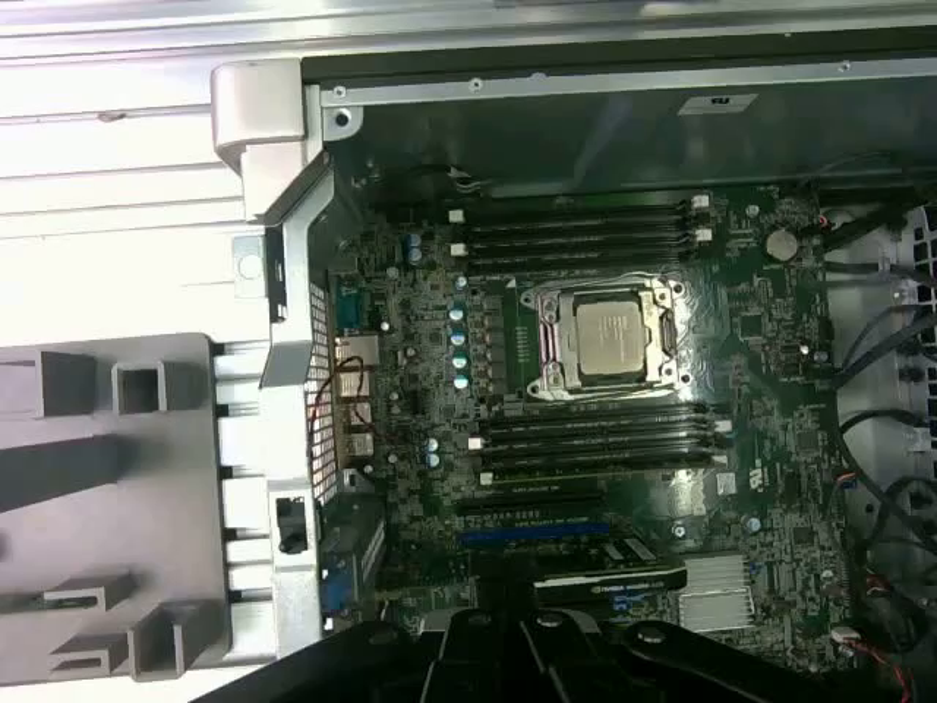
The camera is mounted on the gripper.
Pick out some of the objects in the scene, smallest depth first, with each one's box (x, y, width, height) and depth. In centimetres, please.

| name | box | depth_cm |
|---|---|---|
| black cable | [833, 313, 104, 77] | 32.5 |
| silver heatsink | [678, 554, 76, 79] | 34.7 |
| black cable | [890, 564, 47, 23] | 35.0 |
| black cable | [854, 579, 76, 77] | 35.0 |
| silver CPU processor | [521, 275, 170, 126] | 35.2 |
| black cable | [835, 409, 102, 146] | 35.3 |
| green motherboard | [329, 186, 522, 485] | 35.6 |
| black cable | [861, 476, 76, 73] | 35.7 |
| gray plastic tray | [0, 334, 230, 350] | 36.0 |
| black cable | [823, 192, 108, 61] | 37.2 |
| black cable | [824, 261, 113, 28] | 37.6 |

